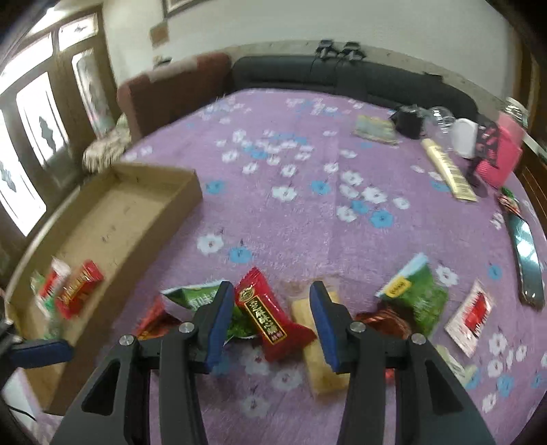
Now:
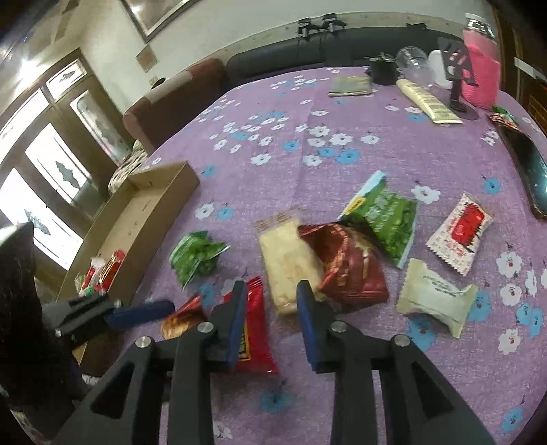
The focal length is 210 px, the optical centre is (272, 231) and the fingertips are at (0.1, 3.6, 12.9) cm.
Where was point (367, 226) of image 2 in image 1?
[411, 313]
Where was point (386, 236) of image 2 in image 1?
[425, 325]
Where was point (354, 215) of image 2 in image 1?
[400, 300]
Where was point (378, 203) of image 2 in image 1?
[426, 294]
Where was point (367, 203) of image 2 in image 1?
[415, 291]
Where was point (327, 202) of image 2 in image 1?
[363, 271]
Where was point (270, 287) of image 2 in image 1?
[307, 369]
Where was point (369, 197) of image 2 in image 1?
[416, 284]
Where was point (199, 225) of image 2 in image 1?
[204, 261]
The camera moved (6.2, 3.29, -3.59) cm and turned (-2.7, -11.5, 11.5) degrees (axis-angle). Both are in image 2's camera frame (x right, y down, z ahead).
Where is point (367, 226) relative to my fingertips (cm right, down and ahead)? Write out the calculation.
Match in image 1: (411, 313)
Lens distortion: too large to triangulate
Depth by eye ≈ 13.0 cm
Right of the camera ≈ 6.3 cm
Down from the camera ≈ -0.4 cm
Offset = (right, down, depth) − fingertips = (6.3, -0.4, 13.0) − (0.1, 3.6, 12.9) = (6.2, -4.0, 0.1) cm
Between the fingers? no
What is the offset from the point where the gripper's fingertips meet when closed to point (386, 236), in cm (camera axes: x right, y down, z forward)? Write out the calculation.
Match in image 1: (425, 325)
Lens distortion: too large to triangulate
Depth by eye ≈ 12.2 cm
Right of the camera ≈ 7.3 cm
Down from the camera ≈ 0.3 cm
Offset = (right, down, depth) − fingertips = (7.3, 0.3, 12.2) − (0.1, 3.6, 12.9) = (7.2, -3.3, -0.7) cm
Between the fingers? no
